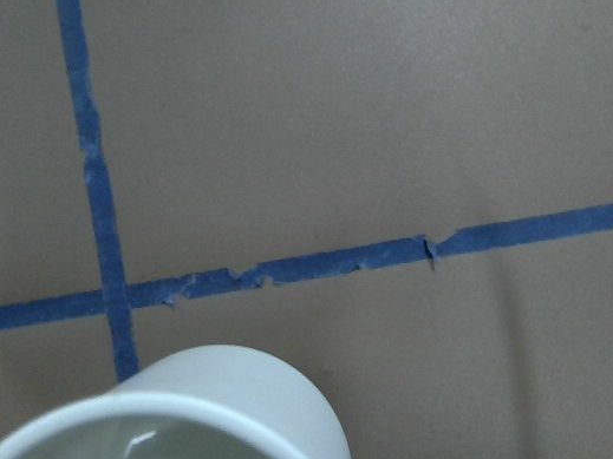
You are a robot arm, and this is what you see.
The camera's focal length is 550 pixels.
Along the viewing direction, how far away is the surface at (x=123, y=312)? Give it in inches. about 8.6in
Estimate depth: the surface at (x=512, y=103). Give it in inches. about 8.4in
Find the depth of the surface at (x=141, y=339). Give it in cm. about 21.8cm
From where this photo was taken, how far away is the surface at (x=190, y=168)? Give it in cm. about 21.8cm
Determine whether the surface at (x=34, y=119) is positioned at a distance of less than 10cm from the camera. nope
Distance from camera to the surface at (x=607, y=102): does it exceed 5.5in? yep
